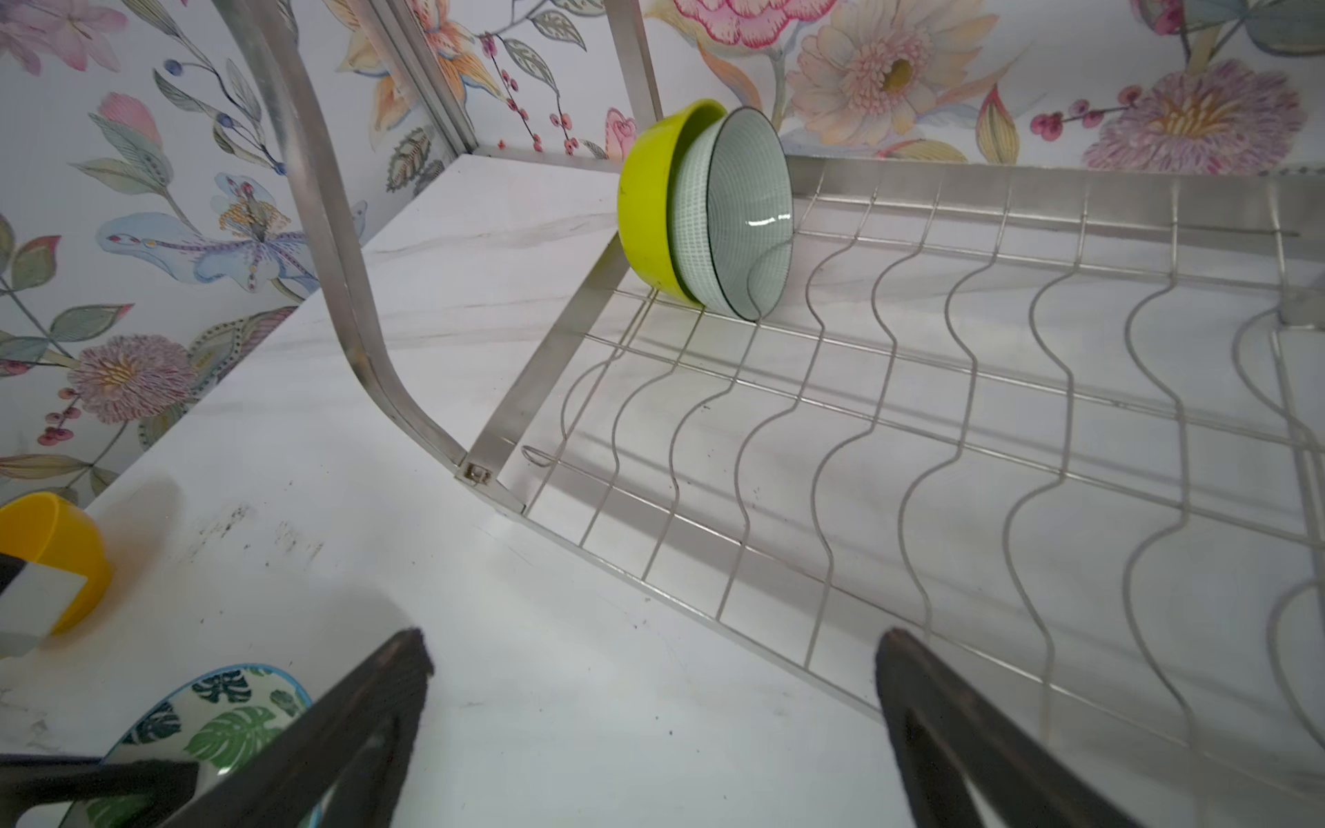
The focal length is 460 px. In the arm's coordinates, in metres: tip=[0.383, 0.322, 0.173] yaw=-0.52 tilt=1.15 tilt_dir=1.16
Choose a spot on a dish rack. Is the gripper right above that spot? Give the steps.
Dish rack: pixel (1000, 450)
Going straight down, the gripper lands at: (725, 725)
Offset right in the image ≈ 0.158 m
Offset up in the image ≈ 0.107 m
Image right, in the arm's axes = (cos(yaw), sin(yaw)) = (cos(-0.52), sin(-0.52)) = (0.868, -0.497)
Image up, in the arm's axes = (-sin(yaw), cos(yaw)) = (0.497, 0.868)
Move = offset right × image right + offset up × image up = 0.158 × (0.868, -0.497) + 0.107 × (0.497, 0.868) = (0.190, 0.014) m
Target = tip + move = (0.383, 0.322) + (0.190, 0.014) = (0.573, 0.336) m
Length of the move = √(0.190² + 0.014²) = 0.191 m
Lined up (within 0.02 m)? 0.191 ≥ 0.02, so no
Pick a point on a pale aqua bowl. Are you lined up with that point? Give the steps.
Pale aqua bowl: pixel (729, 219)
Going straight down, the gripper lands at: (725, 725)
Offset right in the image ≈ 0.041 m
Offset up in the image ≈ 0.262 m
Image right, in the arm's axes = (cos(yaw), sin(yaw)) = (cos(-0.52), sin(-0.52)) = (0.868, -0.497)
Image up, in the arm's axes = (-sin(yaw), cos(yaw)) = (0.497, 0.868)
Move = offset right × image right + offset up × image up = 0.041 × (0.868, -0.497) + 0.262 × (0.497, 0.868) = (0.166, 0.207) m
Target = tip + move = (0.383, 0.322) + (0.166, 0.207) = (0.549, 0.529) m
Length of the move = √(0.166² + 0.207²) = 0.265 m
Lined up (within 0.02 m)? 0.265 ≥ 0.02, so no
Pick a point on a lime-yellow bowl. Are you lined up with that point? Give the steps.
Lime-yellow bowl: pixel (660, 148)
Going straight down, the gripper lands at: (725, 725)
Offset right in the image ≈ 0.008 m (as if seen from straight overhead; perspective puts the point's pixel left of the landing spot)
Offset up in the image ≈ 0.234 m
Image right, in the arm's axes = (cos(yaw), sin(yaw)) = (cos(-0.52), sin(-0.52)) = (0.868, -0.497)
Image up, in the arm's axes = (-sin(yaw), cos(yaw)) = (0.497, 0.868)
Move = offset right × image right + offset up × image up = 0.008 × (0.868, -0.497) + 0.234 × (0.497, 0.868) = (0.123, 0.199) m
Target = tip + move = (0.383, 0.322) + (0.123, 0.199) = (0.506, 0.521) m
Length of the move = √(0.123² + 0.199²) = 0.234 m
Lined up (within 0.02 m)? 0.234 ≥ 0.02, so no
